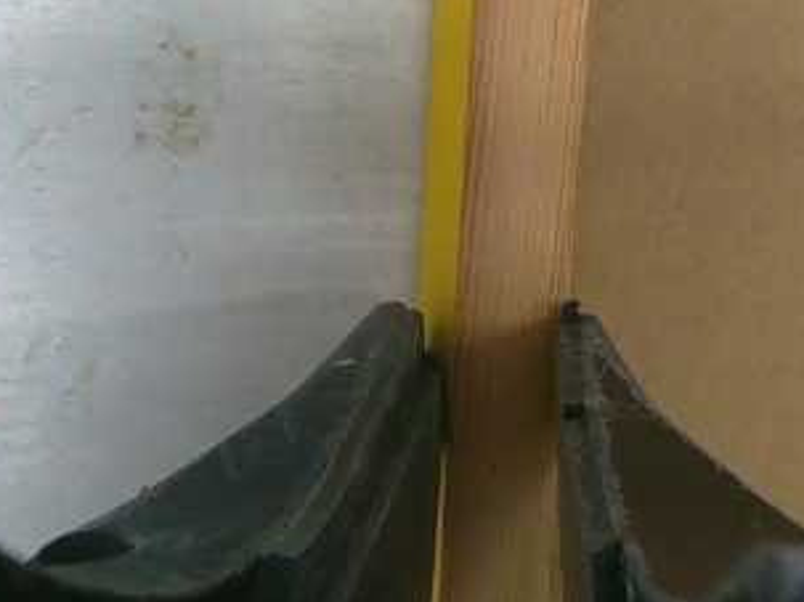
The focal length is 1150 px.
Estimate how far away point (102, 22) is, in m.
0.141
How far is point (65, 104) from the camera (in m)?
0.141
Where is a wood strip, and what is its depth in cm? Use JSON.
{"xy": [502, 375], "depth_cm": 14.6}
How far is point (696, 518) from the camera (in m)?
0.080
